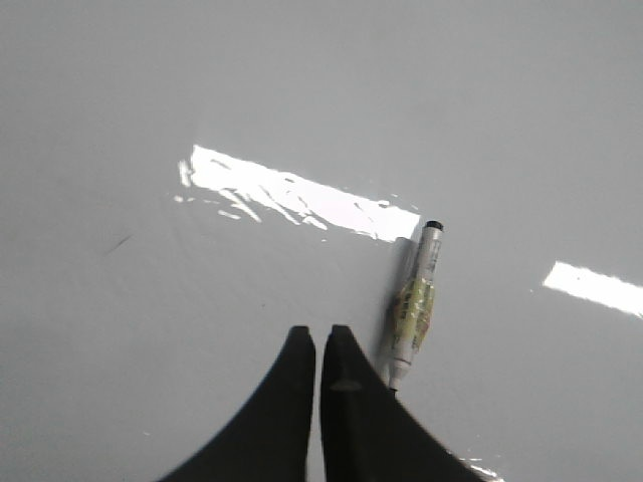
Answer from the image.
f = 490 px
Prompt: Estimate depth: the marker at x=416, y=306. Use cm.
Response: 33.3

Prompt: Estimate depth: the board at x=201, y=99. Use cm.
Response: 33.9

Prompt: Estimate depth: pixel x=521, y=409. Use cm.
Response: 36.7

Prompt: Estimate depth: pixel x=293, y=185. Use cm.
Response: 35.0

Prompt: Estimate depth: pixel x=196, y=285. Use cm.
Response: 29.9

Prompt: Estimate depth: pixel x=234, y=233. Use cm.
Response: 31.9

